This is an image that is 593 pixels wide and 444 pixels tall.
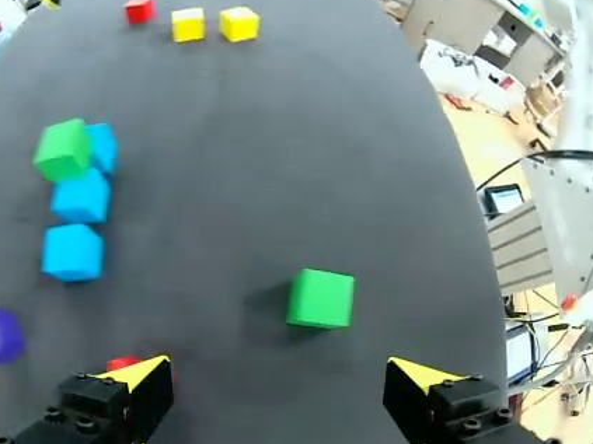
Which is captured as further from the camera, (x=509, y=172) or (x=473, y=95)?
(x=473, y=95)

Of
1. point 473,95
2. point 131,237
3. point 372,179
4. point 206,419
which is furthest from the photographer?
point 473,95

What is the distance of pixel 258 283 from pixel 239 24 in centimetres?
27.1

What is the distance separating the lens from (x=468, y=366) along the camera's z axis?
194 millimetres

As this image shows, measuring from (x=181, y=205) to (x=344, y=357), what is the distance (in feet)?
0.51

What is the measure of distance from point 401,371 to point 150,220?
182mm

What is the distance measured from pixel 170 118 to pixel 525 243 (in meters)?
0.59

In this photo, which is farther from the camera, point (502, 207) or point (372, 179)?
point (502, 207)

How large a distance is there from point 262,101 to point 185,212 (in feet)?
0.41

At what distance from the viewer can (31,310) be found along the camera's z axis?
0.474 ft

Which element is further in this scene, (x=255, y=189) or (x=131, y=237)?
(x=255, y=189)

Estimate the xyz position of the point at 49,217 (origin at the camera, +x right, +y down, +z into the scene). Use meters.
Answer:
(-0.194, -0.010, 0.174)

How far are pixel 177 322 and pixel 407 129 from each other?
0.27 meters

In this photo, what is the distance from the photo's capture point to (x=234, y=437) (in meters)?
0.14

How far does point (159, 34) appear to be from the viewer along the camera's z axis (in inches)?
10.91

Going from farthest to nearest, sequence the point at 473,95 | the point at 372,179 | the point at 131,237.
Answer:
the point at 473,95 → the point at 372,179 → the point at 131,237

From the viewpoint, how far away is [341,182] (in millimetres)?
233

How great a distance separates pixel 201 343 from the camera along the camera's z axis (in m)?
0.17

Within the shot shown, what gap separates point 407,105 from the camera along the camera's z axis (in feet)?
0.96

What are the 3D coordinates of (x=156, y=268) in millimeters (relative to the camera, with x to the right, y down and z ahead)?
(-93, 29, 179)

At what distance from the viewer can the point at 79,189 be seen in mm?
159

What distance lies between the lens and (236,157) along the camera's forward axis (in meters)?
0.22

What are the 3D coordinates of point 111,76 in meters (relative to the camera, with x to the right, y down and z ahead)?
(-0.189, -0.161, 0.240)
